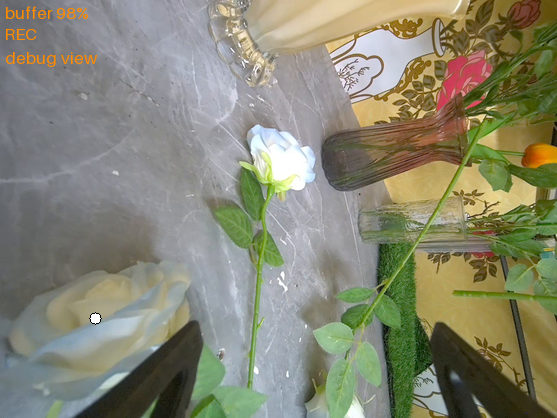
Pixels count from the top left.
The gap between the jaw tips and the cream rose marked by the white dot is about 10.9 cm.
